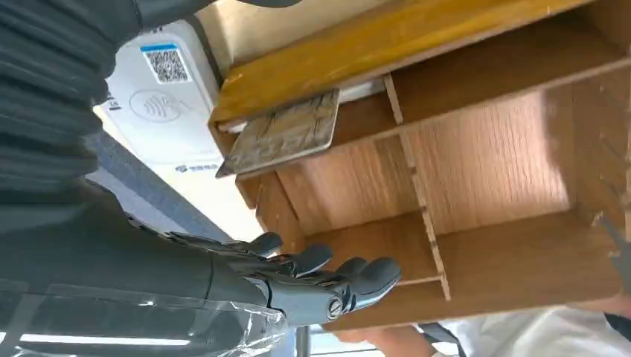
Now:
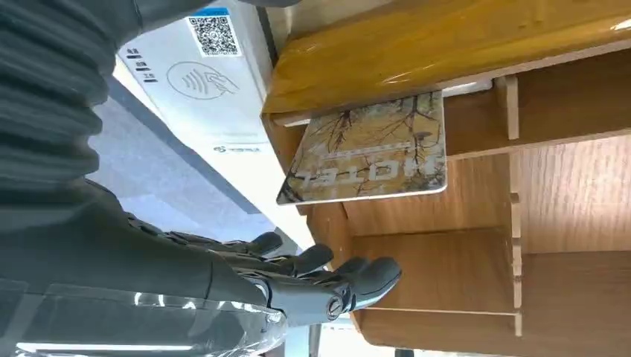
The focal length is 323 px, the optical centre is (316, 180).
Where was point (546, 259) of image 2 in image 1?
[467, 234]
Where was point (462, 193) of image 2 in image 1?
[388, 183]
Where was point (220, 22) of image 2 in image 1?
[171, 55]
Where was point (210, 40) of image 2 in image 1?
[164, 70]
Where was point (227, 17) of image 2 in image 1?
[177, 50]
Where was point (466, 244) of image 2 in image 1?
[399, 228]
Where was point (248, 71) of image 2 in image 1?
[199, 93]
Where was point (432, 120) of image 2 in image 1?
[330, 108]
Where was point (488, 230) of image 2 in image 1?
[416, 214]
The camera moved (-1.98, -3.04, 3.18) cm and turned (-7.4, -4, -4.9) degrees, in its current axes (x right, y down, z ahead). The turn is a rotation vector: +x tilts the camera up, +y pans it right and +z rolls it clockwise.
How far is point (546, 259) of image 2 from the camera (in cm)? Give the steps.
Match in image 1: (467, 234)
Lens distortion: small
Without the rotation = (467, 234) rotated by (7.4, 4, 4.9) degrees = (489, 207)
Disparity in x = 489 - 546 = -57 px
Pixels from centre = 489 - 316 = 173 px
Depth = (focal length * move right - pixels from centre * move ahead) / disparity = (323 * (-1.98) - 173 * 3.18) / (-57) = (-639.54 - 550.14) / (-57) = -1189.68 / (-57) = 20.9 cm
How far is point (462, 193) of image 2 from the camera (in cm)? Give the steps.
Match in image 1: (388, 183)
Lens distortion: small
Without the rotation = (388, 183) rotated by (7.4, 4, 4.9) degrees = (414, 148)
Disparity in x = 414 - 462 = -48 px
Pixels from centre = 414 - 316 = 98 px
Depth = (focal length * move right - pixels from centre * move ahead) / disparity = (323 * (-1.98) - 98 * 3.18) / (-48) = (-639.54 - 311.64) / (-48) = -951.18 / (-48) = 19.8 cm
